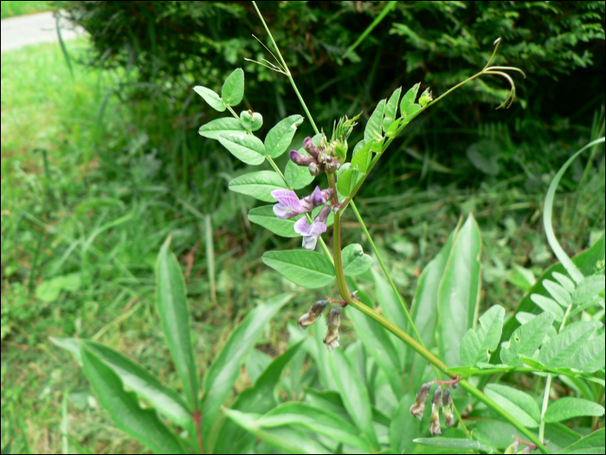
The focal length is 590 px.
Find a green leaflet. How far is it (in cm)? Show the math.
Location: (176, 320)
Edges: (167, 238), (191, 406)
Span in the image = √((191 - 167)² + (406 - 238)²) = 170 px
Actual span ≈ 9.5 cm
Depth = focal length × actual span / span in the image = 590 × 9.5 / 170 = 33.0 cm
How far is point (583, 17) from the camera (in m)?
0.43
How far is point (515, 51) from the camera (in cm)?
43.8
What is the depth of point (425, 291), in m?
0.33
